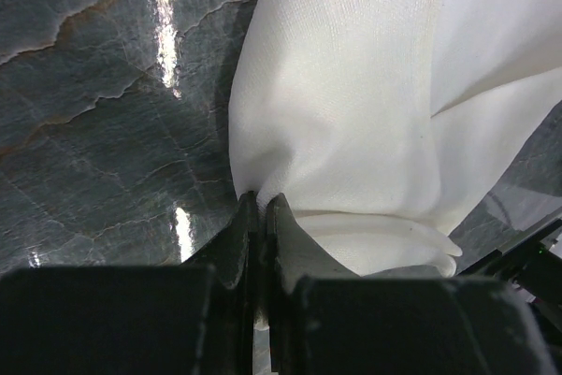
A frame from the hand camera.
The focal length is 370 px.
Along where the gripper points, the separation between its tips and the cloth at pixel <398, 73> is 5.1 centimeters.
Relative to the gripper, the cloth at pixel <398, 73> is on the right.
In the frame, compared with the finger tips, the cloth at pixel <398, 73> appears higher.
